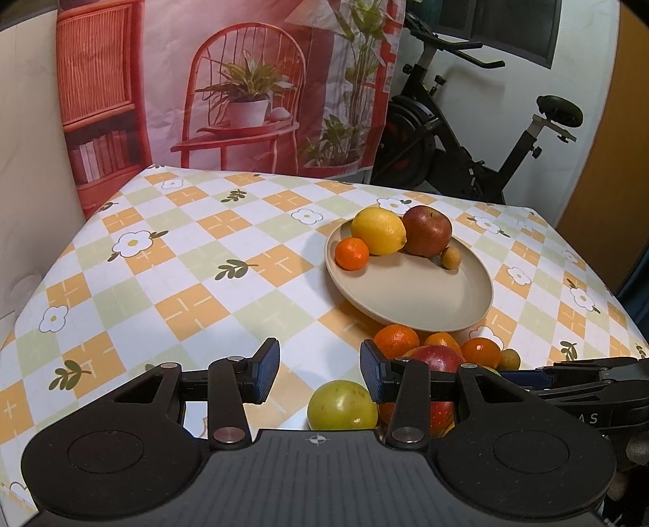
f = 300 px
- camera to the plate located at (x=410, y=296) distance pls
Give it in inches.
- About 12.3 in.
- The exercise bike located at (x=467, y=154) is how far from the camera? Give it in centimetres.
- About 101.1 cm.
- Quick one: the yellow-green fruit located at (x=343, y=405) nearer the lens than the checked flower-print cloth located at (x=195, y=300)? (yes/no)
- Yes.
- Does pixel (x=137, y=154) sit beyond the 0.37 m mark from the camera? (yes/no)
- Yes.
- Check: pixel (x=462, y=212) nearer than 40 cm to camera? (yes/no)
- No.
